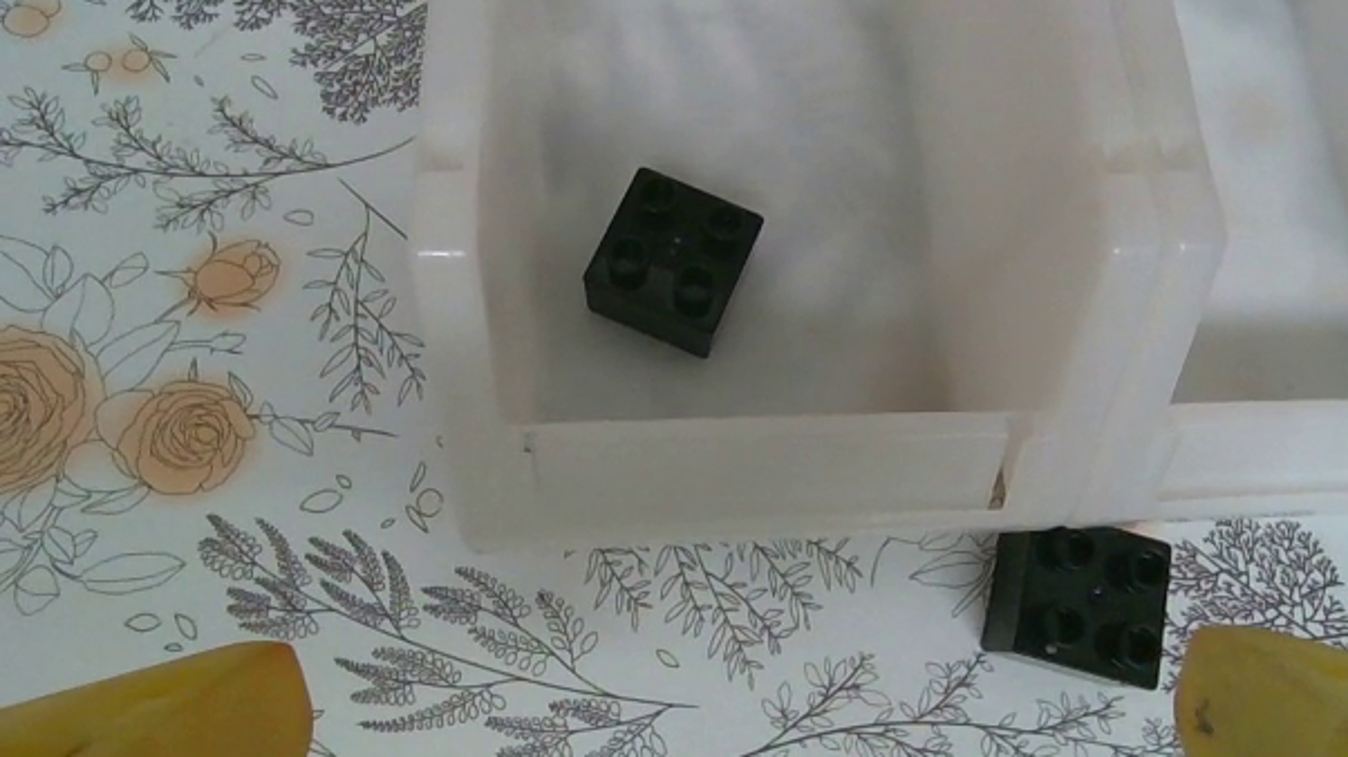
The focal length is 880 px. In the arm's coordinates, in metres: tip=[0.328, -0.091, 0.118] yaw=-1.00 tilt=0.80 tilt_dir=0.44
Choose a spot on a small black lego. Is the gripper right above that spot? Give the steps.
Small black lego: at (675, 251)
Where the gripper would land: (679, 674)
Error right in the image ≈ -0.003 m
Error up in the image ≈ 0.090 m
Image right, in the arm's axes = (cos(yaw), sin(yaw)) = (cos(-1.00), sin(-1.00)) = (0.540, -0.841)
Image up, in the arm's axes = (-sin(yaw), cos(yaw)) = (0.841, 0.540)
Move = error right × image right + error up × image up = -0.003 × (0.540, -0.841) + 0.090 × (0.841, 0.540) = (0.074, 0.051) m
New position = tip + move = (0.328, -0.091) + (0.074, 0.051) = (0.402, -0.040) m
Length of the move = √(0.074² + 0.051²) = 0.090 m
Lined up (within 0.02 m)? 0.090 ≥ 0.02, so no
